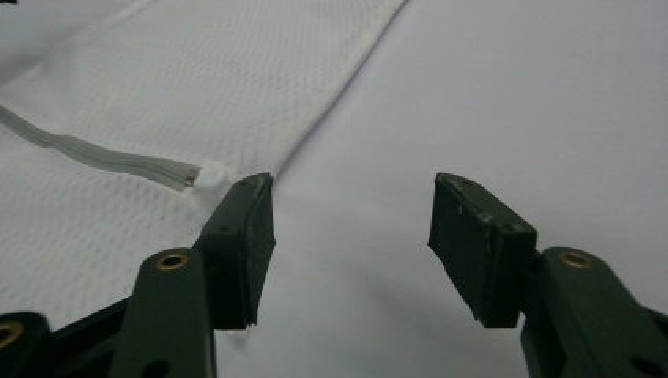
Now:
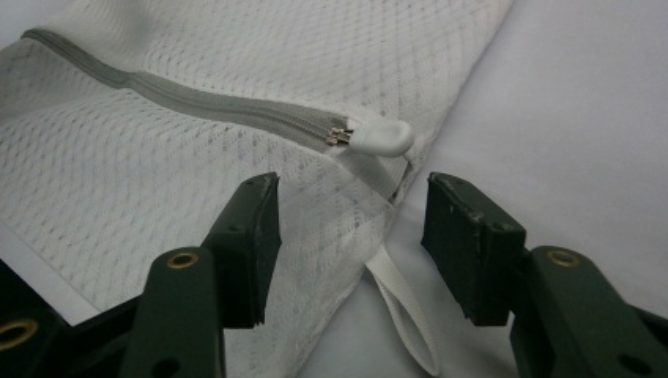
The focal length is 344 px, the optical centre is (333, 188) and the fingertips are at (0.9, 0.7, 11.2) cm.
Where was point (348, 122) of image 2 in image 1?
[200, 170]
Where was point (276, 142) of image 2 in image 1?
[151, 185]
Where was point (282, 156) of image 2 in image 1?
[154, 195]
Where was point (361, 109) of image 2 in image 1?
[212, 162]
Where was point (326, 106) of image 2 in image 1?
[189, 160]
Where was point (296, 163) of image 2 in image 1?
[163, 199]
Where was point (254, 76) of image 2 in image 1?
[150, 138]
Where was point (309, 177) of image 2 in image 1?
[169, 208]
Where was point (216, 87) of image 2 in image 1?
[121, 147]
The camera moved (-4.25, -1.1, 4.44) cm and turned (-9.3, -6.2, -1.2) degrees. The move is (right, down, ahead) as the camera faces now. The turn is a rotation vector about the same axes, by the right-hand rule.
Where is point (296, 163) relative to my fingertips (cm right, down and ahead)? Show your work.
In image 1: (163, 199)
Lens distortion: small
With the camera's turn undone = (163, 199) rotated by (9.3, 6.2, 1.2) degrees = (206, 141)
Disparity in x = 206 - 296 = -90 px
Pixels from centre = 206 - 333 = -127 px
Depth = (focal length · move right - pixels from centre · move ahead) / disparity = (344 · (-4.25) - (-127) · 4.44) / (-90) = (-1462 - (-563.88)) / (-90) = -898.12 / (-90) = 10.0 cm
Right of the camera = (x - centre x) · depth / focal length = (296 - 333) · 10.0 / 344 = -1.1 cm
Down from the camera = (y - centre y) · depth / focal length = (163 - 188) · 10.0 / 344 = -0.7 cm
Offset = (right, down, depth) - fingertips = (-1.1, -0.7, 10.0) - (0.9, 0.7, 11.2) = (-2.0, -1.4, -1.2) cm
Would the fingertips close on that exact spot? maybe
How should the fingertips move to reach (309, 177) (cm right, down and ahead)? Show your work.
In image 1: (169, 208)
Lens distortion: small
With the camera's turn undone = (169, 208) rotated by (9.3, 6.2, 1.2) degrees = (212, 149)
Disparity in x = 212 - 309 = -97 px
Pixels from centre = 212 - 333 = -121 px
Depth = (focal length · move right - pixels from centre · move ahead) / disparity = (344 · (-4.25) - (-121) · 4.44) / (-97) = (-1462 - (-537.24)) / (-97) = -924.76 / (-97) = 9.5 cm
Right of the camera = (x - centre x) · depth / focal length = (309 - 333) · 9.5 / 344 = -0.7 cm
Down from the camera = (y - centre y) · depth / focal length = (177 - 188) · 9.5 / 344 = -0.3 cm
Offset = (right, down, depth) - fingertips = (-0.7, -0.3, 9.5) - (0.9, 0.7, 11.2) = (-1.6, -1.0, -1.7) cm
Would the fingertips close on that exact spot? maybe
